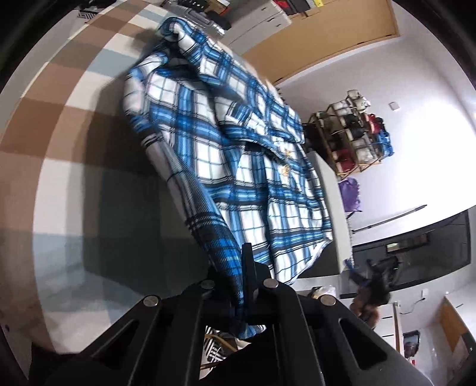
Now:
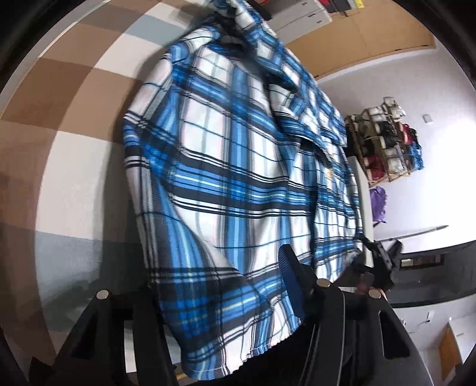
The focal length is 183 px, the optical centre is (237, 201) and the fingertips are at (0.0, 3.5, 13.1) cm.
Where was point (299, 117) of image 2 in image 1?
[244, 122]
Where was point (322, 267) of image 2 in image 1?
[284, 257]
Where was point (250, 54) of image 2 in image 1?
[196, 72]
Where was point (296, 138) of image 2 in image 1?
[241, 142]
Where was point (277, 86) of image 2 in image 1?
[220, 98]
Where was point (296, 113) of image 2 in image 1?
[240, 120]
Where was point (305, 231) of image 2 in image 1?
[258, 224]
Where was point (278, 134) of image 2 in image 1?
[223, 140]
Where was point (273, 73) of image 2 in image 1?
[216, 87]
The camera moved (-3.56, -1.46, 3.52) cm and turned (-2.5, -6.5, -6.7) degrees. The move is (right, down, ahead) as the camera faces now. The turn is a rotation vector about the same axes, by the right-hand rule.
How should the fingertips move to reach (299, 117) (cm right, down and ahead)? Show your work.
Same point in image 1: (244, 122)
Lens distortion: too large to triangulate
Depth ≈ 25.3 cm
Right of the camera ≈ 9.6 cm
Down from the camera ≈ -13.1 cm
From the fingertips = (right, down, depth) − fingertips = (9.6, -13.1, 25.3) − (0.0, 3.5, 13.1) = (9.6, -16.6, 12.2) cm
Between the fingers? no
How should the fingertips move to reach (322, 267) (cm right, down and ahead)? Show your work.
Same point in image 1: (284, 257)
Lens distortion: too large to triangulate
Depth ≈ 26.4 cm
Right of the camera ≈ 13.9 cm
Down from the camera ≈ 11.0 cm
From the fingertips = (right, down, depth) − fingertips = (13.9, 11.0, 26.4) − (0.0, 3.5, 13.1) = (13.9, 7.5, 13.3) cm
Between the fingers? no
